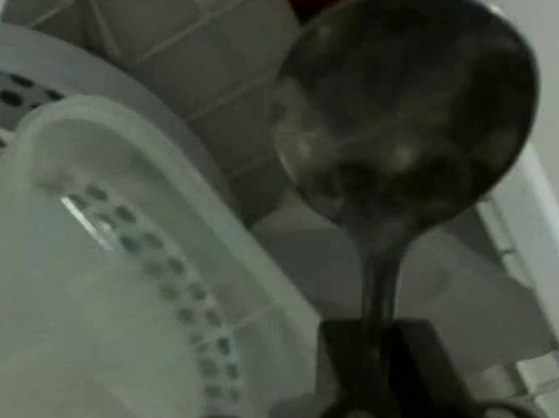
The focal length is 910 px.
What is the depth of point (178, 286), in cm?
31.9
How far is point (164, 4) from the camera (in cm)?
36.0
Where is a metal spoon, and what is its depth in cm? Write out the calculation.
Location: (405, 102)
Edges: (312, 210), (485, 3)
Span in pixels = √((485 − 312)² + (210 − 3)²) = 270 px
Physical span ≈ 4.6 cm
Distance = focal length × physical span / span in pixels = 910 × 4.6 / 270 = 15.5 cm
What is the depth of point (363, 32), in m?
0.157
